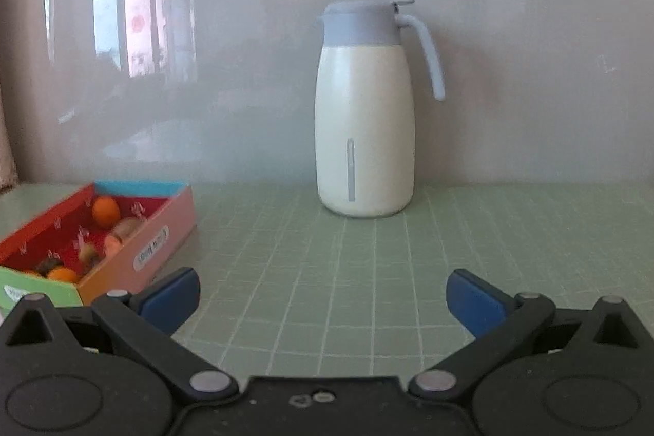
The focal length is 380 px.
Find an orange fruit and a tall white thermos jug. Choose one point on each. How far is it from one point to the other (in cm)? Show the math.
Orange fruit: pixel (106, 213), depth ≈ 44.2 cm
Tall white thermos jug: pixel (365, 120), depth ≈ 43.5 cm
Difference across the image ≈ 35.0 cm
Depth difference = 44.2 - 43.5 = 0.7 cm
Straight-line distance = sqrt(difference across the image^2 + depth difference^2) = sqrt(35.0^2 + 0.7^2) = 35.0 cm
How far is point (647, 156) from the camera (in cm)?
49.7
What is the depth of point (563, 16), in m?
0.460
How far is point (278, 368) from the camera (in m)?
0.249
